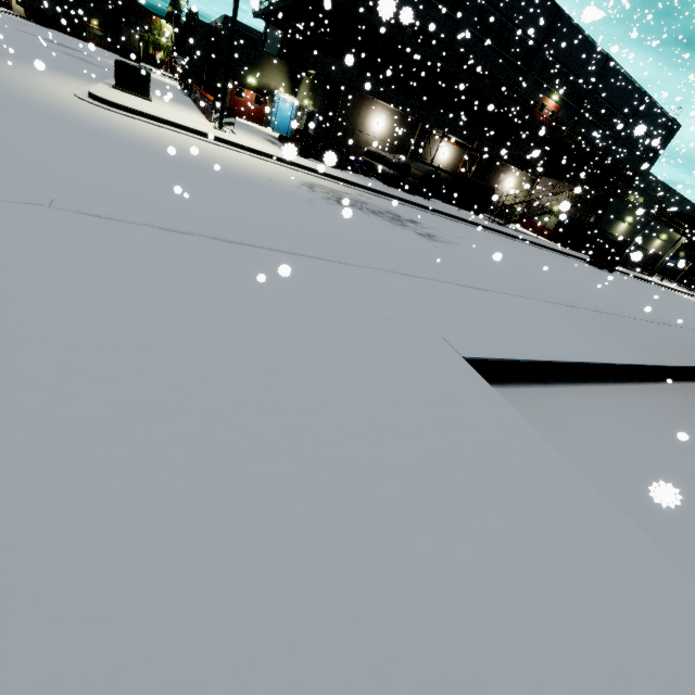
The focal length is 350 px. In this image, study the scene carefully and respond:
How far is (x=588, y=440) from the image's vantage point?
4.57 m

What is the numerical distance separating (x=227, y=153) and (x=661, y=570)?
1494 cm

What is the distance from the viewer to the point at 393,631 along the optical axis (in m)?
1.55

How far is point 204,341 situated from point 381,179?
23854mm

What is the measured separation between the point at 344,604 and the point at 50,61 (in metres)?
27.6

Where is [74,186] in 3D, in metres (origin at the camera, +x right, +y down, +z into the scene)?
(-4.14, -2.45, 5.27)

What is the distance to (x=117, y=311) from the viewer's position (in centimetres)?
275

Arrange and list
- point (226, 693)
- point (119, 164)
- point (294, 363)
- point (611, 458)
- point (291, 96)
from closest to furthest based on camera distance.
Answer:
point (226, 693) < point (294, 363) < point (611, 458) < point (119, 164) < point (291, 96)

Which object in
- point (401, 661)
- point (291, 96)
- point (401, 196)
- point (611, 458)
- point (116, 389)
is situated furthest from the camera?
point (291, 96)

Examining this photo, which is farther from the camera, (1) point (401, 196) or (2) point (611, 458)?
(1) point (401, 196)

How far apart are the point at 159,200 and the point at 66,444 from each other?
5.57 meters

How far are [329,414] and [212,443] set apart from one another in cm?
86

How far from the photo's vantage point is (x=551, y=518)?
246 centimetres

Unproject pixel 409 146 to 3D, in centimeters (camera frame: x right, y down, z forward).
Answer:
(513, -1656, 2856)

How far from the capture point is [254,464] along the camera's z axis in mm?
2006

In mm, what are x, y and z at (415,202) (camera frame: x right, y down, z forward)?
(3683, -7868, 18859)

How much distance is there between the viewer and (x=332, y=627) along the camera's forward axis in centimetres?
148

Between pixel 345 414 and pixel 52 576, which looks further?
pixel 345 414

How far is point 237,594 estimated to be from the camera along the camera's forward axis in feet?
4.78

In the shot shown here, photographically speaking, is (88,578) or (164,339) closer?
(88,578)

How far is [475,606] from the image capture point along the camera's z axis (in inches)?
69.4

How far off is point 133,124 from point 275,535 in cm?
1406

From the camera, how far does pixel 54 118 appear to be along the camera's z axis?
27.3 ft
